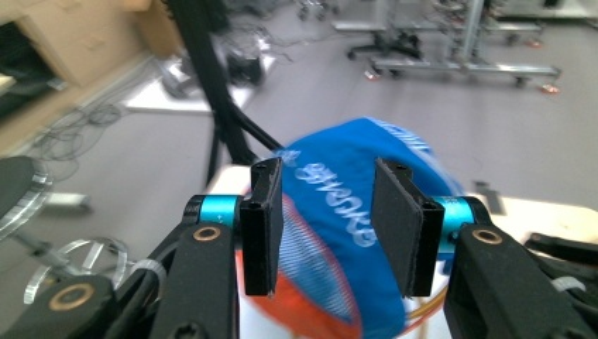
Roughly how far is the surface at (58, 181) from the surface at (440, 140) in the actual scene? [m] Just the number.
2.00

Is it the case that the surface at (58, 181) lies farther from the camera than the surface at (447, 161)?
Yes

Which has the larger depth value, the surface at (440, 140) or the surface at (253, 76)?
surface at (253, 76)

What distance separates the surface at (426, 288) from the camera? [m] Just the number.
0.08

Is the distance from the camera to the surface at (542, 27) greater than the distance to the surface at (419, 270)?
Yes

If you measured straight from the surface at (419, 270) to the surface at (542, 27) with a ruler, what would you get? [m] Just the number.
2.65

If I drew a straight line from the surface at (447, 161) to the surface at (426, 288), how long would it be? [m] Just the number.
1.44

